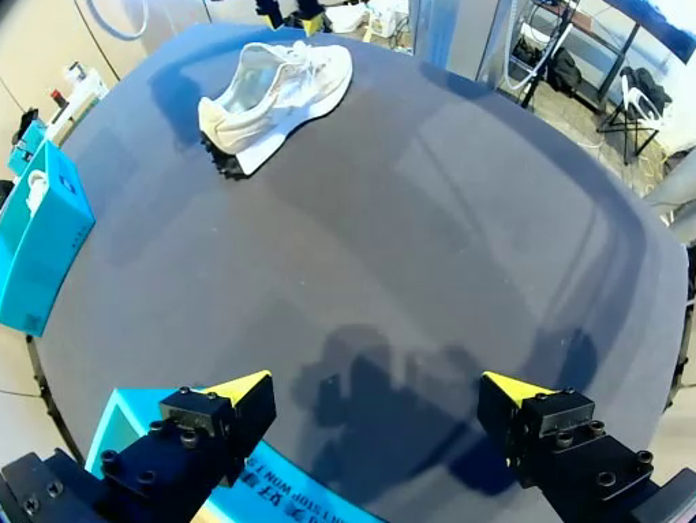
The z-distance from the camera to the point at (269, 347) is 30 cm.
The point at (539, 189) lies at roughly 34 cm from the camera.
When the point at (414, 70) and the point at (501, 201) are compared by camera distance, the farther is the point at (414, 70).
